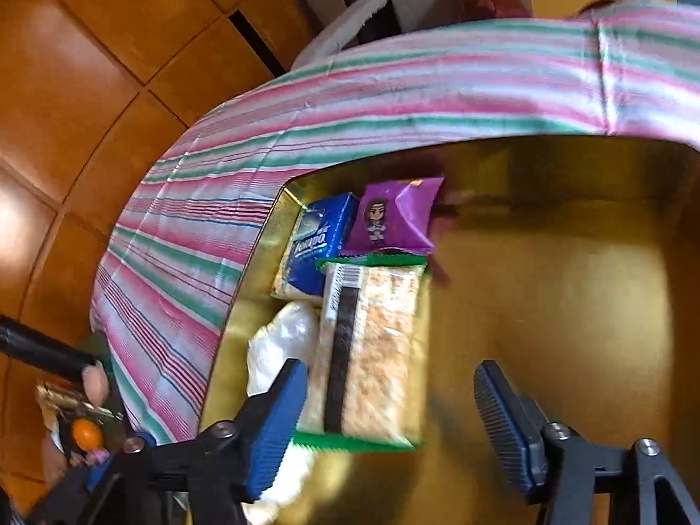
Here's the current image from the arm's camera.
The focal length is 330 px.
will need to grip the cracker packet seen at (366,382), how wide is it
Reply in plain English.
The width across the cracker packet seen at (366,382) works out to 2.2 inches.
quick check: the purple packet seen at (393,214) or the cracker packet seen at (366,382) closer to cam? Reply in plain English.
Of the purple packet seen at (393,214) and the cracker packet seen at (366,382), the one in front from the camera's view is the cracker packet.
